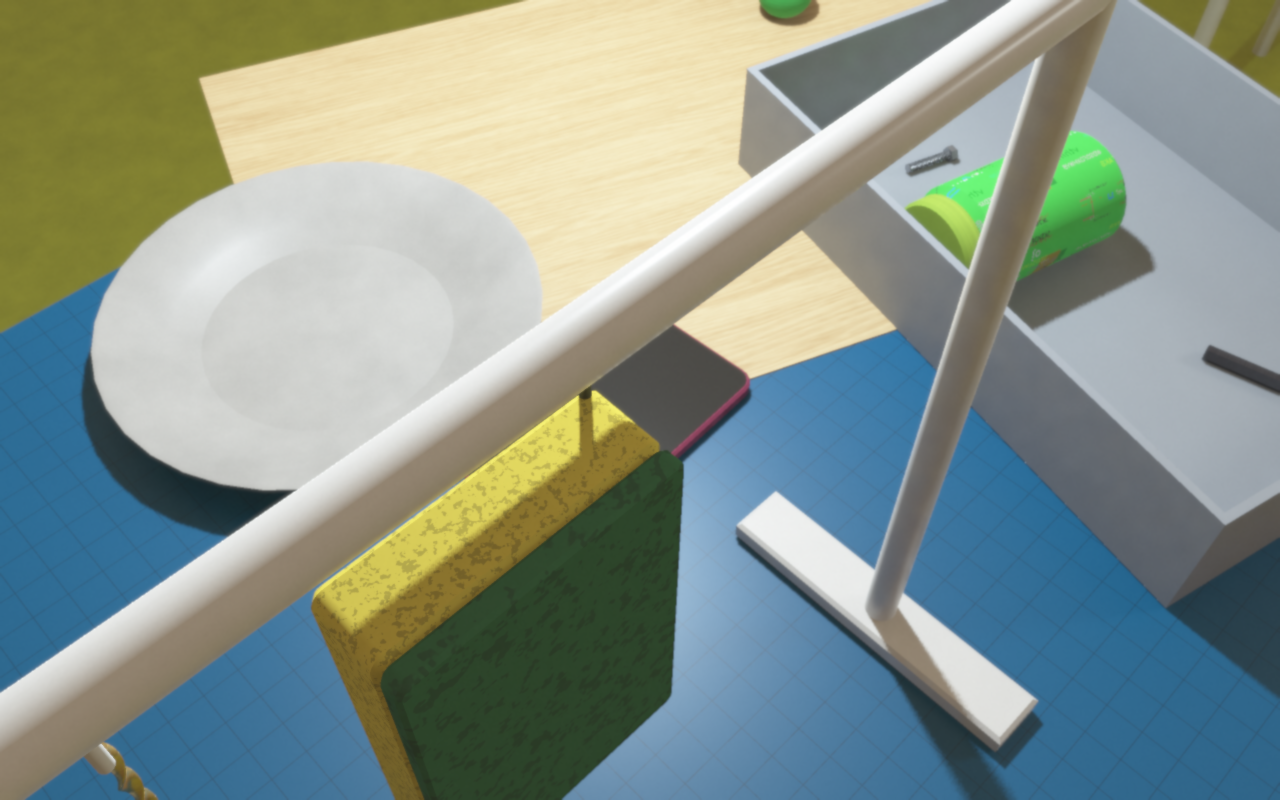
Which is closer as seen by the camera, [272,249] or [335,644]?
[335,644]

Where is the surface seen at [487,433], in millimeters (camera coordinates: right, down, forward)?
(-27, 6, 216)

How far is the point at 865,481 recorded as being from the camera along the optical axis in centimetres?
63.5

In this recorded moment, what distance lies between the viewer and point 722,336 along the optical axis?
696 mm

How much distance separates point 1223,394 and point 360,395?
18.85 inches

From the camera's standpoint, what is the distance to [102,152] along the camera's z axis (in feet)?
6.856

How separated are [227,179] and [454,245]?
4.847ft

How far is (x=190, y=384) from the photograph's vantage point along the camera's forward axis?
662mm

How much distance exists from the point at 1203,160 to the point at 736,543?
0.425 metres

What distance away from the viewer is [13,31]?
2307 mm

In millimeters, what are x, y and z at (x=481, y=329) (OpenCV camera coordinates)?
(-90, -40, 685)

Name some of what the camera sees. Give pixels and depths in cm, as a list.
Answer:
- sponge (517, 615): 22.2 cm
- plate (306, 317): 69.8 cm

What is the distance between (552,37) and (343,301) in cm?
29.0

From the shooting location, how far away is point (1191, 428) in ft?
2.144

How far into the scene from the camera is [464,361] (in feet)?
2.205

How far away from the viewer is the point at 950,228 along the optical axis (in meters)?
0.660

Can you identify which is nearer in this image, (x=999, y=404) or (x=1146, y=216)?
(x=999, y=404)

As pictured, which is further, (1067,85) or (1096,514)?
(1096,514)
